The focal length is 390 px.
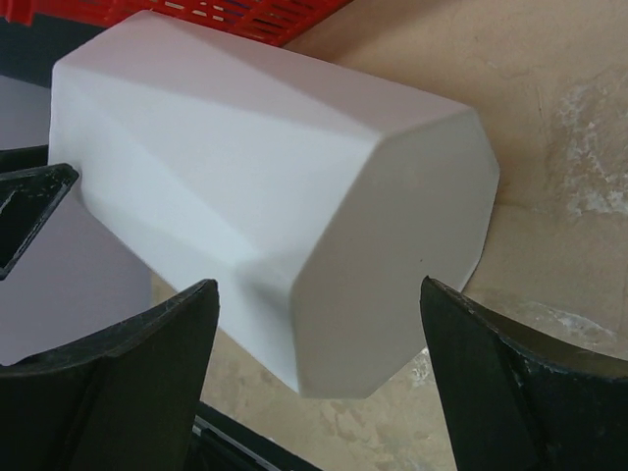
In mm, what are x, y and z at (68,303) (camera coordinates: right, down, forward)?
(-448, 110, 675)

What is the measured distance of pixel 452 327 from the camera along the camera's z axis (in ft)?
0.367

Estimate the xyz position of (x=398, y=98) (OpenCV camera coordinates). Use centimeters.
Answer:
(3.4, -6.3, 16.9)

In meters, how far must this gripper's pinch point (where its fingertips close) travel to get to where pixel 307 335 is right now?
0.019

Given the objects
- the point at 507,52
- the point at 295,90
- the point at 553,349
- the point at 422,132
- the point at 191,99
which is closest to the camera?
the point at 553,349

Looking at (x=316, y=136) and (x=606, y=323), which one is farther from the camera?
(x=606, y=323)

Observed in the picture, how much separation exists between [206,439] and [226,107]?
491 mm

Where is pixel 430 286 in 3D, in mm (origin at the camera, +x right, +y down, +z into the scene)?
(38, 16, 136)

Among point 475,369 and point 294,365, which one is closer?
point 475,369

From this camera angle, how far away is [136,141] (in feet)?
0.688

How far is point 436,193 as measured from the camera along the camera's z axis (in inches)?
6.85

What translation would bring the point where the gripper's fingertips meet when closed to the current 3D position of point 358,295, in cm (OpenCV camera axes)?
(1.7, 0.5, 1.4)

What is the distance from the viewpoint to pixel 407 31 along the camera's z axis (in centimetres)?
29.8

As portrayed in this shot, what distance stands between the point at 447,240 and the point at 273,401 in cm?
31.5

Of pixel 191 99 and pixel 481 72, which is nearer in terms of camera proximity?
pixel 191 99

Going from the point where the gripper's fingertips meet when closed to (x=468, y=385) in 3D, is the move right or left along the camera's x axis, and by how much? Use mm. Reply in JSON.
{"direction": "right", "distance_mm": 39}

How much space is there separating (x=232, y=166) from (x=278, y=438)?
0.357 m

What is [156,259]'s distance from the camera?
216 mm

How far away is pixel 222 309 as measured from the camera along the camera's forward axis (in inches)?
7.17

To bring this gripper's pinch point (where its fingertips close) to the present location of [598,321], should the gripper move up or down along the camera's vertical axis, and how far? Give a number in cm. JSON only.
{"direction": "down", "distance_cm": 2.5}

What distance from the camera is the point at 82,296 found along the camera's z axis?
689 mm

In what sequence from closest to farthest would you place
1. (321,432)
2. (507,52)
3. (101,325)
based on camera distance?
(507,52), (321,432), (101,325)

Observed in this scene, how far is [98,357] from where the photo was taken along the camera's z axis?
0.239 feet

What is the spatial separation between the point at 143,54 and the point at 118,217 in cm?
10.9

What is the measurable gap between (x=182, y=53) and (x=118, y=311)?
62.1 cm

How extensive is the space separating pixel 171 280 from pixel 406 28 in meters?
0.255

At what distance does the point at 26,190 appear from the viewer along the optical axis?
0.823ft
